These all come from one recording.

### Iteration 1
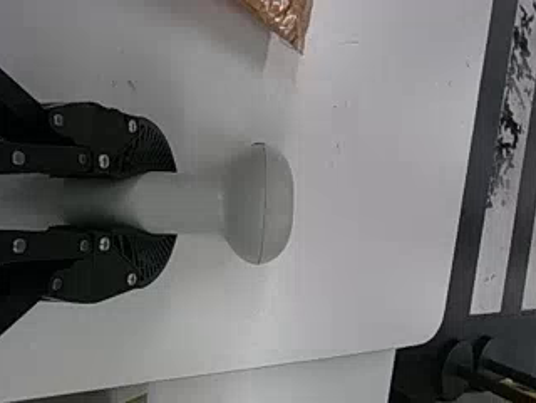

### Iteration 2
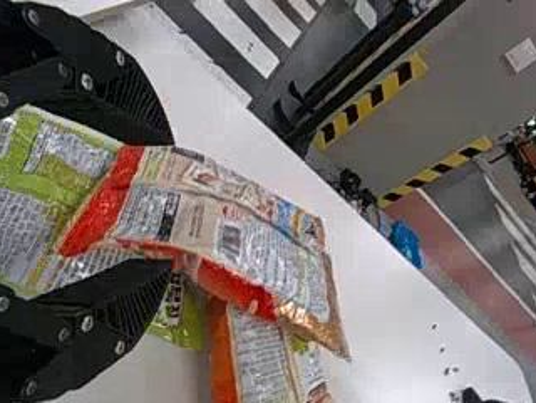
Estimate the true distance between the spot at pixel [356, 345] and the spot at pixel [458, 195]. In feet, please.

Roughly 14.4 feet.

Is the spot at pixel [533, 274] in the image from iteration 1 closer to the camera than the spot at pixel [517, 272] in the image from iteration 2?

Yes.

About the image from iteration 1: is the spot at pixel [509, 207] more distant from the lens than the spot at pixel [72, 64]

Yes.

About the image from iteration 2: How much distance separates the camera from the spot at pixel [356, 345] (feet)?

Roughly 1.6 feet.

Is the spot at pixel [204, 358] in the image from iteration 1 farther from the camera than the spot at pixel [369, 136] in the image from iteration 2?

No.

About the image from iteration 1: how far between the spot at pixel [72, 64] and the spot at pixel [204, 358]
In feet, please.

Roughly 0.6 feet.

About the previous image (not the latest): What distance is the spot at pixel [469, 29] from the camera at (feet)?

Roughly 1.3 feet.

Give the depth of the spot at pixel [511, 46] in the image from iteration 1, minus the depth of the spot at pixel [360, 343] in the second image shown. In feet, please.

4.9 feet.

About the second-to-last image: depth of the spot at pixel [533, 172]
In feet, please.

Roughly 7.6 feet.

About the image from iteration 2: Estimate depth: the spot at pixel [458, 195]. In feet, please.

Roughly 14.1 feet.

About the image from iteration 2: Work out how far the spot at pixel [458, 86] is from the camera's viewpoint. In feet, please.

Roughly 6.2 feet.

